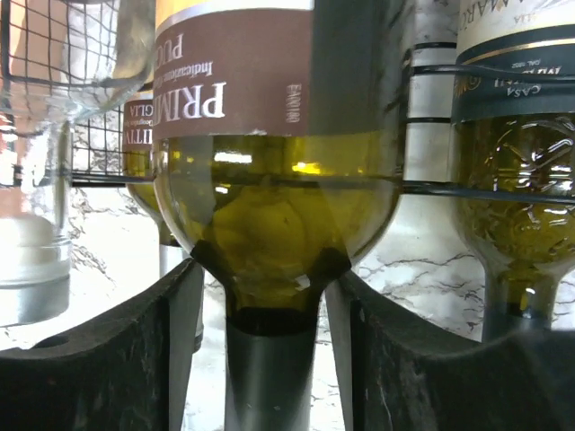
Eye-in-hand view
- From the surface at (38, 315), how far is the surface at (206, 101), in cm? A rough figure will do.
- 10 centimeters.
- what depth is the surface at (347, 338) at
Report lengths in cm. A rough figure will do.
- 10 centimeters.
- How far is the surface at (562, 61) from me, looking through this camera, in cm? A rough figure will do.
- 15 centimeters.
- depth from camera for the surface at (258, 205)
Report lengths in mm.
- 93 millimeters.
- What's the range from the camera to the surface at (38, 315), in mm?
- 127 millimeters.
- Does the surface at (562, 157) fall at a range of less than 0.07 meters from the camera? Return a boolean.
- False
